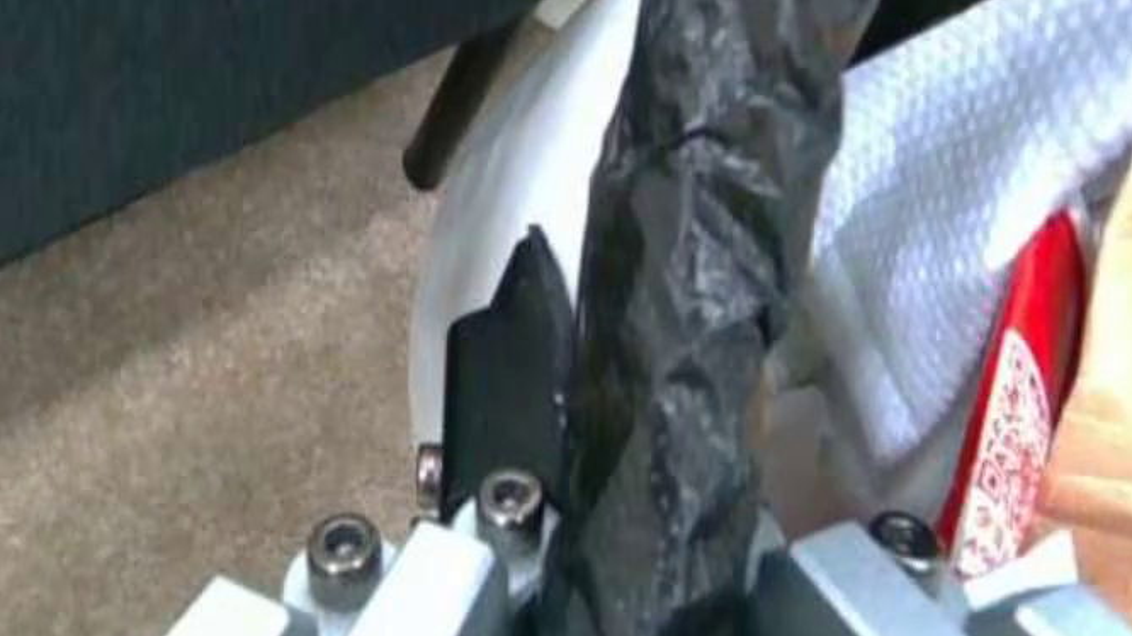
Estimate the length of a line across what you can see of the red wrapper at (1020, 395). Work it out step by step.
True size ~ 1.4 cm
Edge pixels: (980, 384), (1061, 407)
Apparent size = sqrt((1061 - 980)**2 + (407 - 384)**2) = 84 px
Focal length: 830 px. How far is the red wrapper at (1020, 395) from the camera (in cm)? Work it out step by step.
Depth = focal length * true size / apparent size = 830 * 1.4 / 84 = 13.8 cm
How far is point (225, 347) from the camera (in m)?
0.437
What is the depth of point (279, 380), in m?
0.444
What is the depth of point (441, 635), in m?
0.079
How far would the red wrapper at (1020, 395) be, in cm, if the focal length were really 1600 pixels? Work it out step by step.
Depth = focal length * true size / apparent size = 1600 * 1.4 / 84 = 26.7 cm
